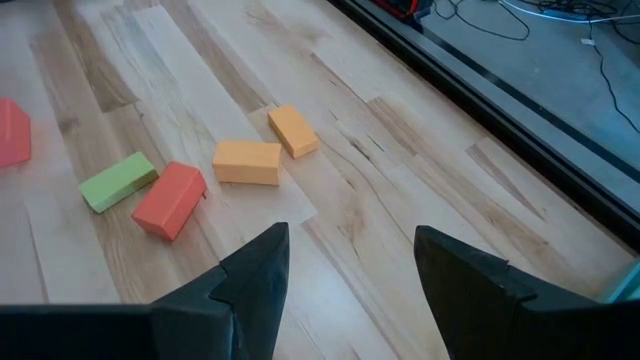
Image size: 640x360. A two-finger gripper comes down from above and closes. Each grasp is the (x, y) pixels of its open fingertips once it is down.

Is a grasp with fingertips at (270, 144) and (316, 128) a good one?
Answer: Yes

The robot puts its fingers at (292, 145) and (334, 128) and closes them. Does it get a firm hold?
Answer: No

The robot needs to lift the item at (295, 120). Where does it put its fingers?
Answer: [[270, 142], [313, 125]]

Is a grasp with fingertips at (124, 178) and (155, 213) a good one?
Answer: No

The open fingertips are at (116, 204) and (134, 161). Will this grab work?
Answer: No

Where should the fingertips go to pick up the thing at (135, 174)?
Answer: [[77, 213], [160, 156]]

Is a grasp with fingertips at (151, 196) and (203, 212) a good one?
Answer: Yes

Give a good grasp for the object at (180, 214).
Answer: [[142, 193], [208, 223]]

